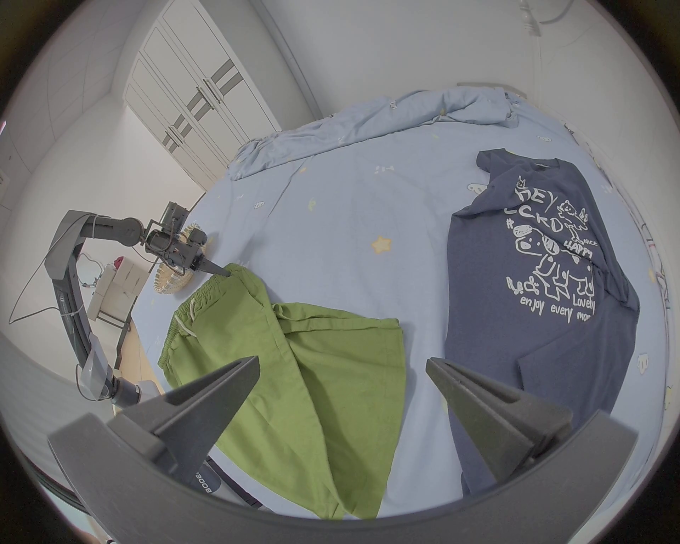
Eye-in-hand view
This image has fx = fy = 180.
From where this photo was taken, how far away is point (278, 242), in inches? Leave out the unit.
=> 16
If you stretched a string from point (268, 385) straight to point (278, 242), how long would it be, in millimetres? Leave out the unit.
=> 291
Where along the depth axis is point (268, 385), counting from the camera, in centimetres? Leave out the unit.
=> 22
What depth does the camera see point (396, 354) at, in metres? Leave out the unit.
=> 0.20
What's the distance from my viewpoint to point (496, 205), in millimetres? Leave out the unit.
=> 226
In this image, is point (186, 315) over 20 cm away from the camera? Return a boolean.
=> true
